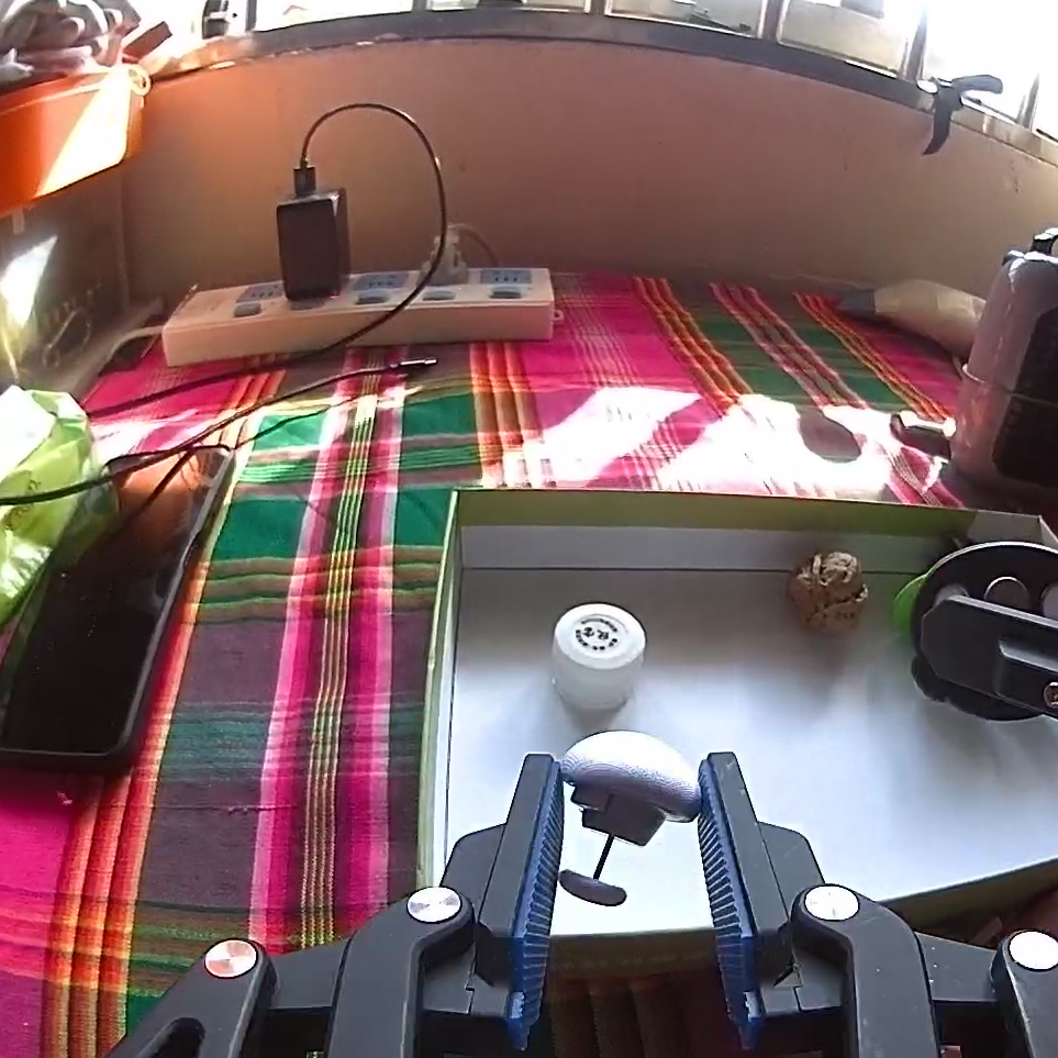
Width across the white bottle cap, please.
A grasp on the white bottle cap requires a jaw opening of about 1.0 inches.
How far apart are the white bottle cap near 601,641 and the black phone near 69,690 in real space, point to point?
Between the white bottle cap near 601,641 and the black phone near 69,690, the distance is 7.1 inches.
What is the distance between the camera and the black phone?
The black phone has a depth from the camera of 6.6 inches.
